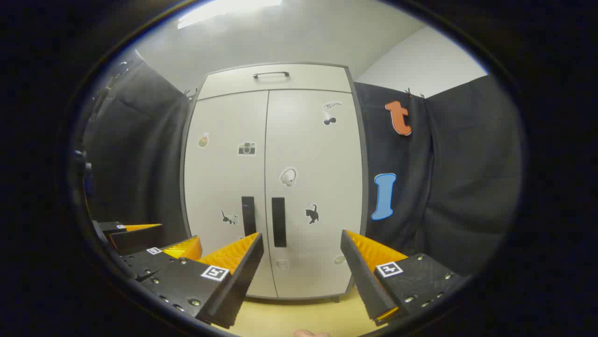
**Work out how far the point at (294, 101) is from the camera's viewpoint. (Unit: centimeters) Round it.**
35 cm

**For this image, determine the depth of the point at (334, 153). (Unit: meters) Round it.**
0.34 m

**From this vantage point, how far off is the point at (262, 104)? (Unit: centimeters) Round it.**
35 cm

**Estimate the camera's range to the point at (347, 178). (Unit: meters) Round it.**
0.34 m

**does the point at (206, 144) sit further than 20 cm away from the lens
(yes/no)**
yes

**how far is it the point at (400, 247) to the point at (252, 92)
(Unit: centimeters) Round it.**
110 cm

